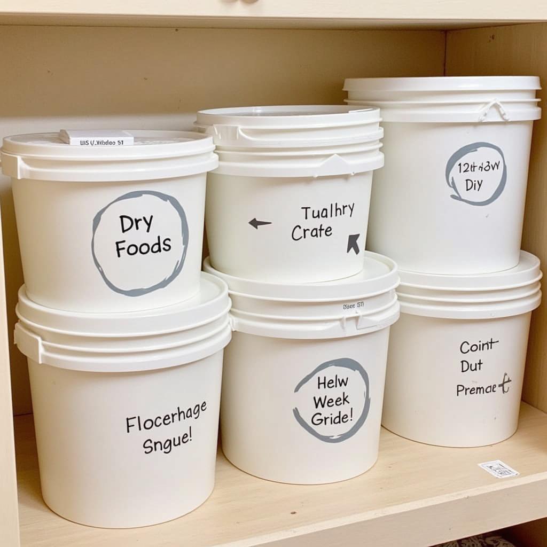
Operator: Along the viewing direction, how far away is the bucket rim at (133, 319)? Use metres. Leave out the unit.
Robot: 1.50
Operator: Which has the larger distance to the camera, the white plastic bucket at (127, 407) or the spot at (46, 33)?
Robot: spot at (46, 33)
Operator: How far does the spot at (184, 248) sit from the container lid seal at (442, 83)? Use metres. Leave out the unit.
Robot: 0.43
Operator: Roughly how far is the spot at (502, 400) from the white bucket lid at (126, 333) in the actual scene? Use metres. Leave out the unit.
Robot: 0.60
